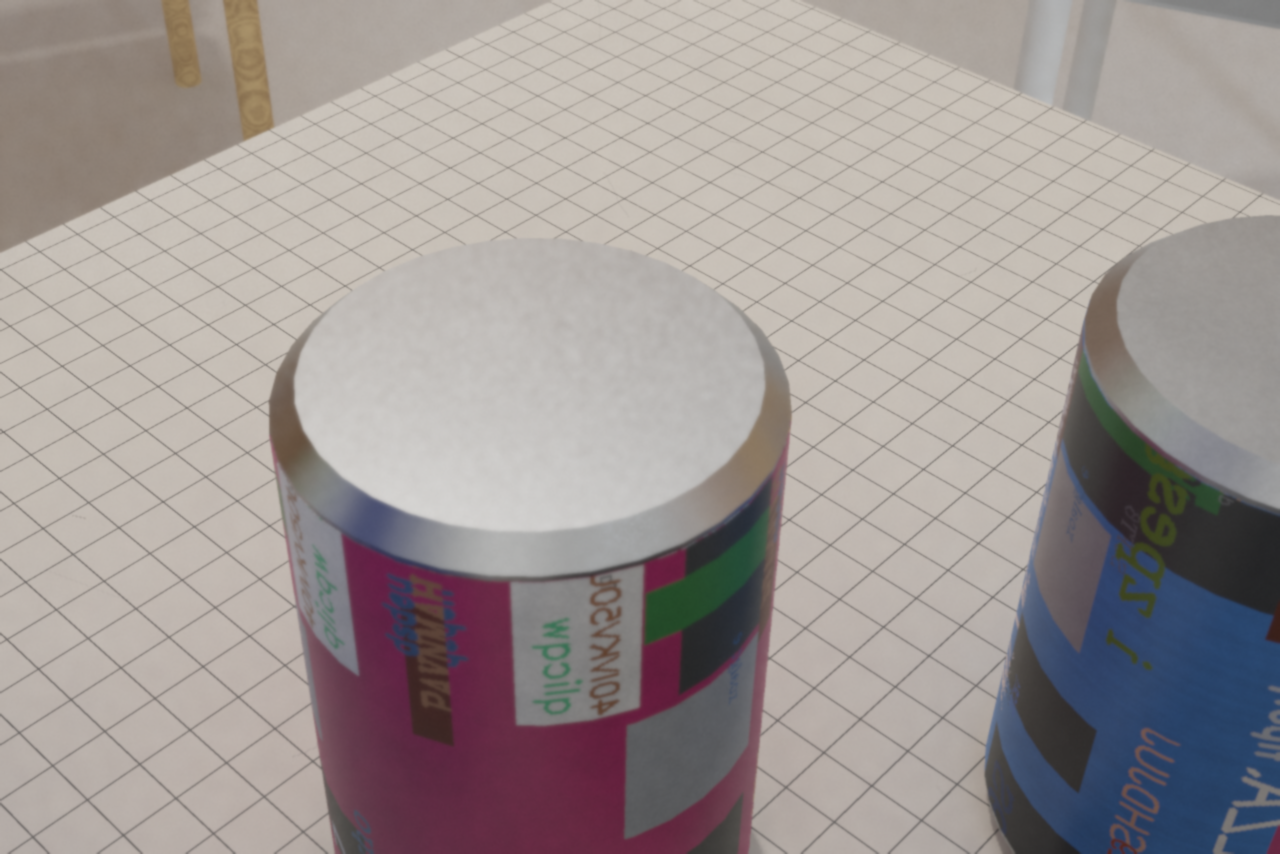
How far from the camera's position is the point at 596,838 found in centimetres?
25.6

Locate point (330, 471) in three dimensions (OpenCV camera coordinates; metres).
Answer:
(-0.041, 0.006, 0.228)

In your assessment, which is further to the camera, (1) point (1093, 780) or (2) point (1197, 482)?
(1) point (1093, 780)

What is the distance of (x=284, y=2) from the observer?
2029mm

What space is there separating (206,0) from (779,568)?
71.74 inches

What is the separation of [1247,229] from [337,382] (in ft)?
0.475

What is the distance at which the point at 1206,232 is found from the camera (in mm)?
274

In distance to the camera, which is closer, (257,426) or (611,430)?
(611,430)

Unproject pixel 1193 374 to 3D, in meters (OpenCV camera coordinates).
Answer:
(0.079, -0.007, 0.246)

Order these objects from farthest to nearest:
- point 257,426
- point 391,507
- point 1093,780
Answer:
point 257,426 → point 1093,780 → point 391,507

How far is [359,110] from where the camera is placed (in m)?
0.513

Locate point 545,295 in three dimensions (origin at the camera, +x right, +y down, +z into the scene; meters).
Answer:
(-0.014, -0.020, 0.258)

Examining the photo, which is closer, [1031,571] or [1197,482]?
[1197,482]

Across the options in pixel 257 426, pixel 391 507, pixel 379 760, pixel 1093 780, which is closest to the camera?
pixel 391 507

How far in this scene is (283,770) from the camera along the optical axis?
32.7cm

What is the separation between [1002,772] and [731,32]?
0.311 meters

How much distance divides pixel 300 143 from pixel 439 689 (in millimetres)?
297

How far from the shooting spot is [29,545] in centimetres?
37.1

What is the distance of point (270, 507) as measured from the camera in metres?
0.382

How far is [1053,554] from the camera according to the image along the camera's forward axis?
0.275 meters

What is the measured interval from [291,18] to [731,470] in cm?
187.9

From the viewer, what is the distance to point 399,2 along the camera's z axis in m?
2.035

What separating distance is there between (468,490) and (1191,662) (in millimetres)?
110
